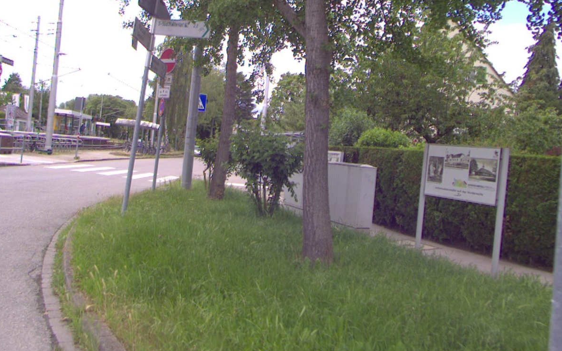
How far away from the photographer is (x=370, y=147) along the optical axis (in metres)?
14.0

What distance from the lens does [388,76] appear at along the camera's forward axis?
74.1 ft

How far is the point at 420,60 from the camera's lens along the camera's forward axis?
746cm

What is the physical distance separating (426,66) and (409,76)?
13730 mm

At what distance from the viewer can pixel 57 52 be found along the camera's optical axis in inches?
932

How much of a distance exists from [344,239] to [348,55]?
272 cm

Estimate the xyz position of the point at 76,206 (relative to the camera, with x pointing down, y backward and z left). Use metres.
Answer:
(0.60, -9.21, 4.10)

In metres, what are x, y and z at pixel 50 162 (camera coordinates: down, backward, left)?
(-0.51, -19.63, 9.91)

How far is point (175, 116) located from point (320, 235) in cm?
4807

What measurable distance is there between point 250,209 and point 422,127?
43.6 ft

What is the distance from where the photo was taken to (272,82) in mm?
12909

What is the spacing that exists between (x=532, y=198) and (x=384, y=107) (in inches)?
528

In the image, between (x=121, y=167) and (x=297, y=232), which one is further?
(x=121, y=167)

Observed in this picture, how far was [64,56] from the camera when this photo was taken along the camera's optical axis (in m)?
23.1

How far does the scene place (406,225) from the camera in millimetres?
11157

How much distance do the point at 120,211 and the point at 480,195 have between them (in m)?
5.22

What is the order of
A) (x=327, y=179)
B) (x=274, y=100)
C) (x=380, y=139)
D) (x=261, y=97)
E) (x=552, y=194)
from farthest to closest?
(x=274, y=100) > (x=380, y=139) > (x=261, y=97) > (x=552, y=194) > (x=327, y=179)

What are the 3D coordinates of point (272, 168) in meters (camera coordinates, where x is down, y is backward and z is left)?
(-0.12, -8.17, 0.16)

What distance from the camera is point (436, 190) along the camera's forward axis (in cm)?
721

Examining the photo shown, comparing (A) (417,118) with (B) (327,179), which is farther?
(A) (417,118)

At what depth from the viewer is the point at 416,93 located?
61.8 feet

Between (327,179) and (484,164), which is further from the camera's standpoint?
(484,164)

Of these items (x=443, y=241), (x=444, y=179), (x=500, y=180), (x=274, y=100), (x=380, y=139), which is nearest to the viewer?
(x=500, y=180)
